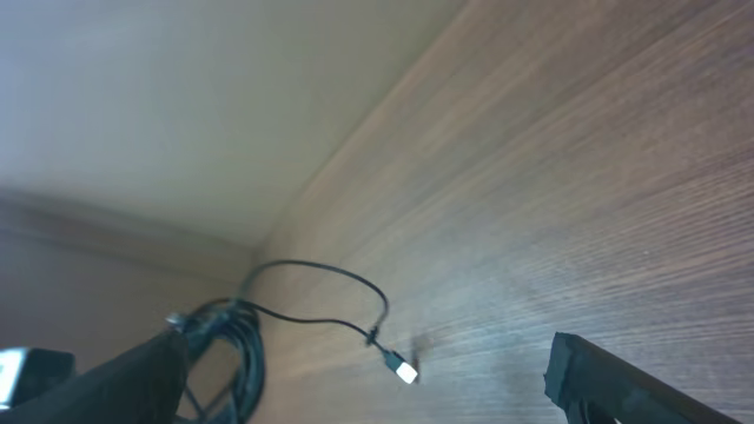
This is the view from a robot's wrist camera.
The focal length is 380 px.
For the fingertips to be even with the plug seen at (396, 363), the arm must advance 21.0 cm.
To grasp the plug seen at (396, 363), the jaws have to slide right.
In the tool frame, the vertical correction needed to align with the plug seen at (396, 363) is 22.3 cm down.
